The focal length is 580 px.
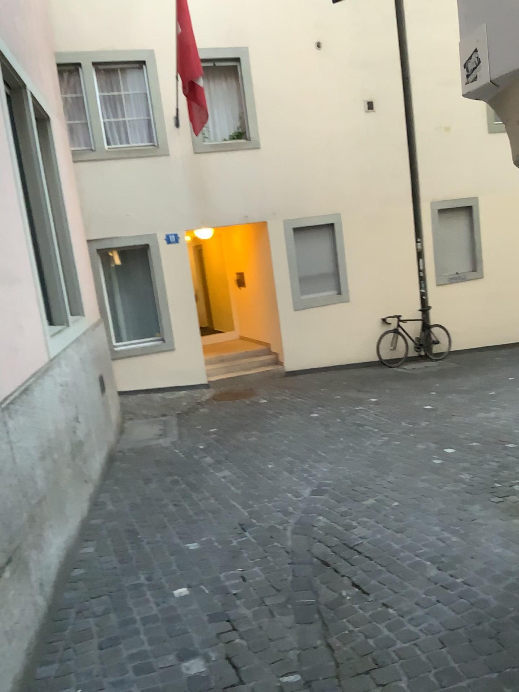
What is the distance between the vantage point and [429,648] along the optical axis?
235cm

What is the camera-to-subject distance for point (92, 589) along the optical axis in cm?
316

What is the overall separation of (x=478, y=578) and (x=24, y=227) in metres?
3.51

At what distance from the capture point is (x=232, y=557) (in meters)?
3.43

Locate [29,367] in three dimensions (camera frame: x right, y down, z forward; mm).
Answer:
(-1345, 172, 3400)

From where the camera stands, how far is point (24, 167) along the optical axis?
491 cm

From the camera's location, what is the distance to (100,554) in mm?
3611

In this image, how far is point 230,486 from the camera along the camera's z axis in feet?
15.4

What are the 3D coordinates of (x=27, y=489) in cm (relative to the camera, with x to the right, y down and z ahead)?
(-119, 77, 297)

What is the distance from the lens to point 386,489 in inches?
167

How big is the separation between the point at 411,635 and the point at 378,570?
0.60 meters

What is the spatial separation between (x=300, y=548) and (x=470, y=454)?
2.07 m

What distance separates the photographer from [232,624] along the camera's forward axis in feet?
8.98

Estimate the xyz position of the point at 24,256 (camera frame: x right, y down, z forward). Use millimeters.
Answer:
(-1525, -532, 3766)

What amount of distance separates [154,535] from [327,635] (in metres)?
1.62

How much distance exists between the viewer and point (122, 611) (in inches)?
115
